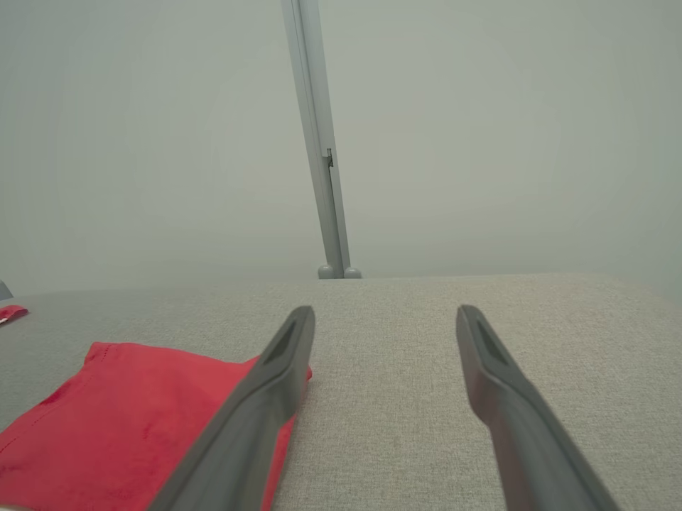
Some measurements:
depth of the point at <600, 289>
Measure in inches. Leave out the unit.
16.3
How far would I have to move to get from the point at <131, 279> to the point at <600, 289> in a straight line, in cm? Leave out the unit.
104.9
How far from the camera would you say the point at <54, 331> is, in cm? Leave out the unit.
47.3
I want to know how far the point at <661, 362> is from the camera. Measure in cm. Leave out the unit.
28.4
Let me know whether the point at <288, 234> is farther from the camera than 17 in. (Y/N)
Y
